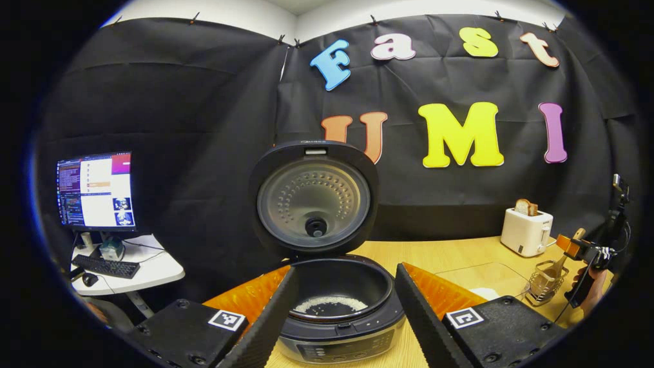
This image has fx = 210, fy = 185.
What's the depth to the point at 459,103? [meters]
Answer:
0.602 meters
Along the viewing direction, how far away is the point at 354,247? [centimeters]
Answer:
38.3 centimeters
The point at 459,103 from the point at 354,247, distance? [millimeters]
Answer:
700 millimeters
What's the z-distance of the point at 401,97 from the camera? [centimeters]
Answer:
74.2 centimeters
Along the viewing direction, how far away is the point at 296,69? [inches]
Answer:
39.4 inches
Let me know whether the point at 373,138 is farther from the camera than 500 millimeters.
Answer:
Yes
